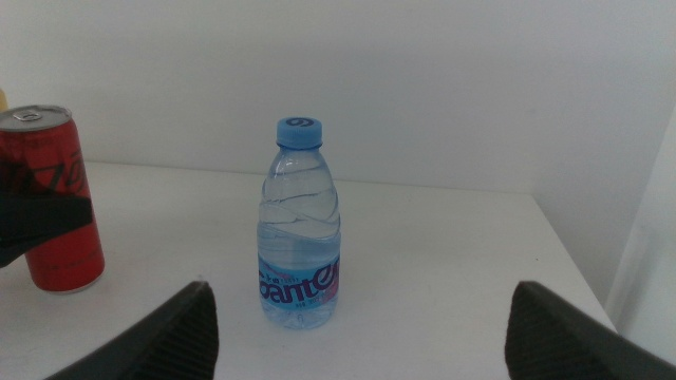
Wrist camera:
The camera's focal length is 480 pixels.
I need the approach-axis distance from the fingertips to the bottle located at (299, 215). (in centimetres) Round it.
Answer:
21 centimetres
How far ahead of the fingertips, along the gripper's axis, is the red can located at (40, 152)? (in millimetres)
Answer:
227 millimetres
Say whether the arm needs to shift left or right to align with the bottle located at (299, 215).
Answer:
Left
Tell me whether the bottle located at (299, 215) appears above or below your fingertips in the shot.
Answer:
Above
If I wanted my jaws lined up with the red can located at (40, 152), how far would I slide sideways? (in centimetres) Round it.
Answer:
22 centimetres left
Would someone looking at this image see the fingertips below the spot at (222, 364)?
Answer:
No
